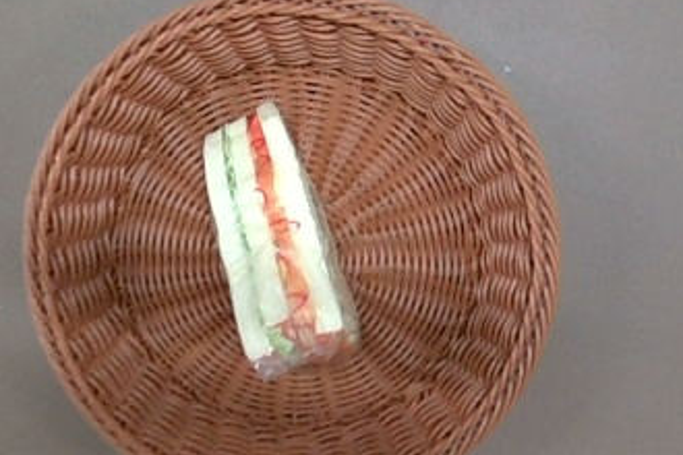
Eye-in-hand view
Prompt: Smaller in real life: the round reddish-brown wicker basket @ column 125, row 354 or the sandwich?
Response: The sandwich

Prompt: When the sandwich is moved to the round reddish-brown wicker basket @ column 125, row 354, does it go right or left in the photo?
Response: Left

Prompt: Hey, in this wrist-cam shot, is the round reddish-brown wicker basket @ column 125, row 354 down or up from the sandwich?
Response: Down

